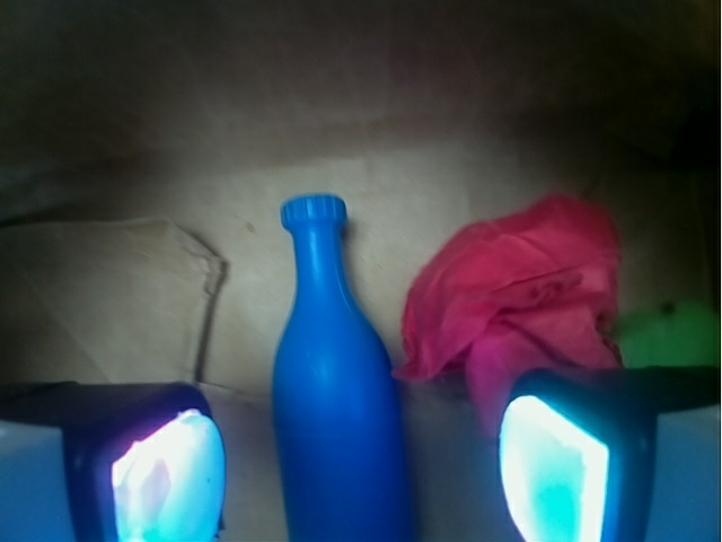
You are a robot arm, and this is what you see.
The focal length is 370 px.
1. From the camera's viewpoint, is the spot at <161, 262> closer in than the spot at <20, 103>?
Nope.
2. Please tell me whether the spot at <587, 26> or the spot at <192, 338> is farther from the camera.
Of the spot at <587, 26> and the spot at <192, 338>, the more remote from the camera is the spot at <192, 338>.
3. Find the depth of the spot at <232, 372>. Answer in cm.
From the viewpoint of this photo, the spot at <232, 372> is 11.5 cm away.
4. If I'm looking through this camera, how far away is the spot at <188, 269>? Answer in cm.
Measured from the camera, the spot at <188, 269> is 11.7 cm away.
5. What depth would a depth sensor at the camera report for the spot at <203, 309>? Answer in cm.
In camera coordinates, the spot at <203, 309> has a depth of 11.6 cm.
6. I need the actual distance from the spot at <188, 269> to the spot at <232, 372>, not the on-screen one. Answer in cm.
The 3D distance between the spot at <188, 269> and the spot at <232, 372> comes to 3.5 cm.
7. Any idea how far the spot at <203, 309> is from the spot at <20, 103>? Answer in cm.
Going straight from the spot at <203, 309> to the spot at <20, 103> covers 7.5 cm.
